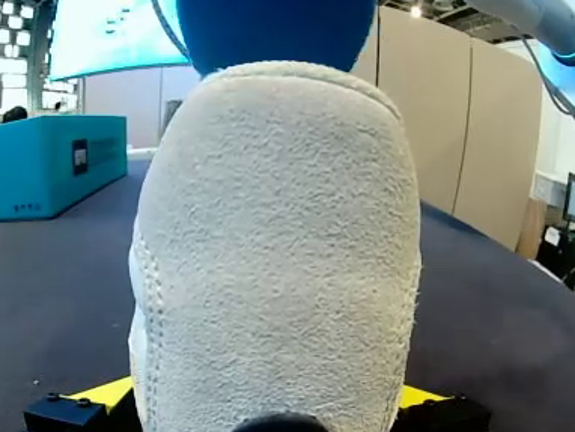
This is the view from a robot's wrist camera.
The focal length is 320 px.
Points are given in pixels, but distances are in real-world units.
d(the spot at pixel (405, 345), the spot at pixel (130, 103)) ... 2.68 metres
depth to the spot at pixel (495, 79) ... 2.01 metres
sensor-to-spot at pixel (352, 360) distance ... 0.06 metres
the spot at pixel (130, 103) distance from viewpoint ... 2.22 metres
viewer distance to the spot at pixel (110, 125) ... 0.55 metres
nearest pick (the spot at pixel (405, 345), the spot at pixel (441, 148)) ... the spot at pixel (405, 345)
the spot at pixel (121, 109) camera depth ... 2.23 metres
